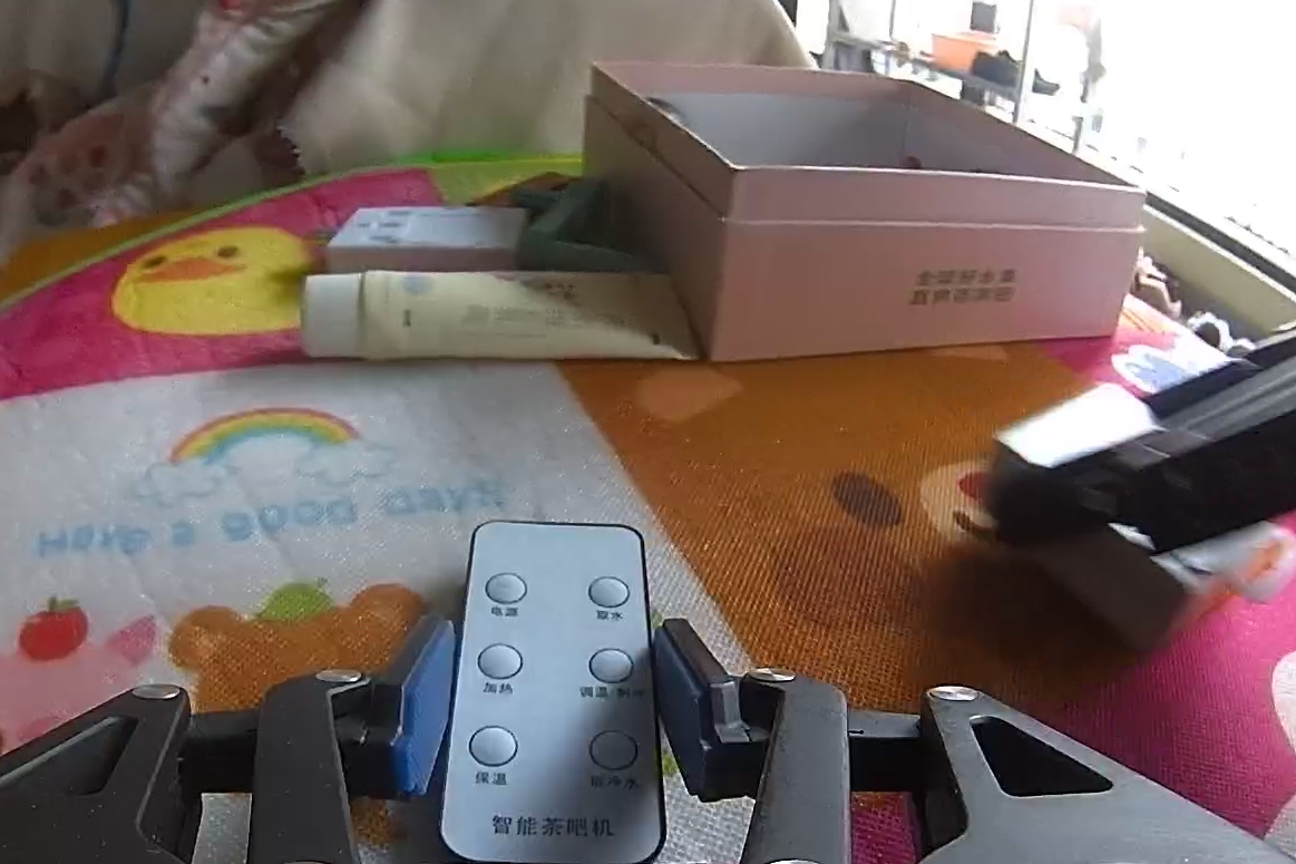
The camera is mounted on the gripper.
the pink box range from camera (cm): 25
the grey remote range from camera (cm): 12
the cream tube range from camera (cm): 26
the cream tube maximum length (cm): 13
